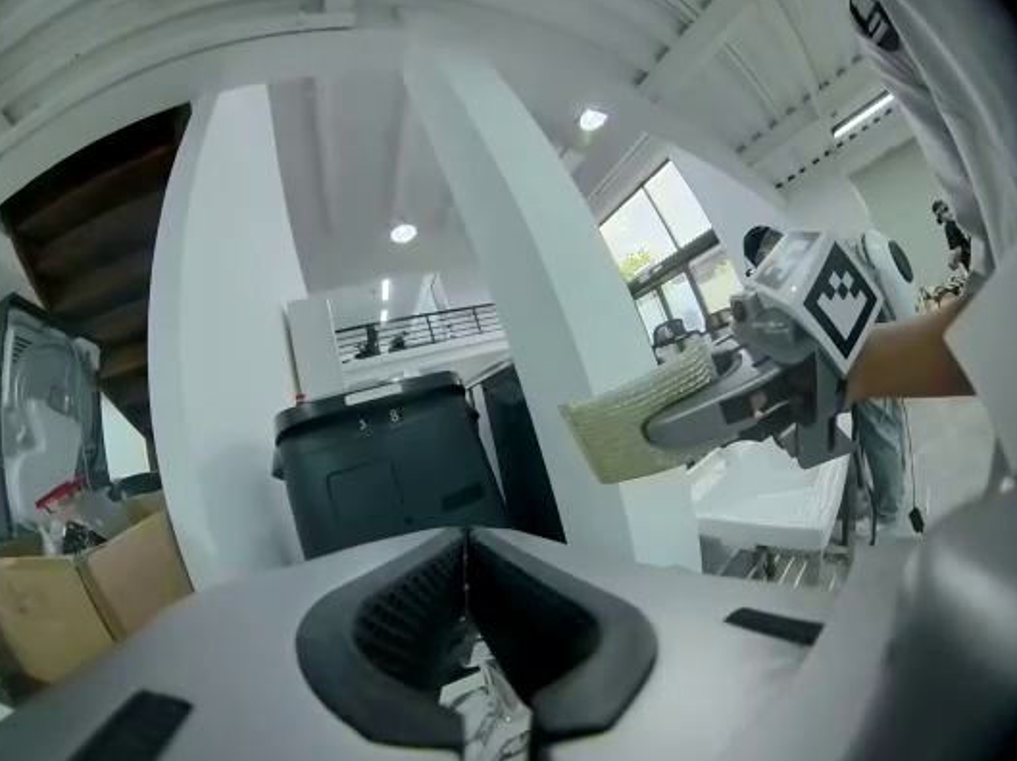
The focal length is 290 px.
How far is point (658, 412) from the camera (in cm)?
19.3
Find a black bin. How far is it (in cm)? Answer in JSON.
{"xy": [381, 462], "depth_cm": 68.8}
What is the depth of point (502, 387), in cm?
107.8
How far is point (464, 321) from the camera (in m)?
6.455
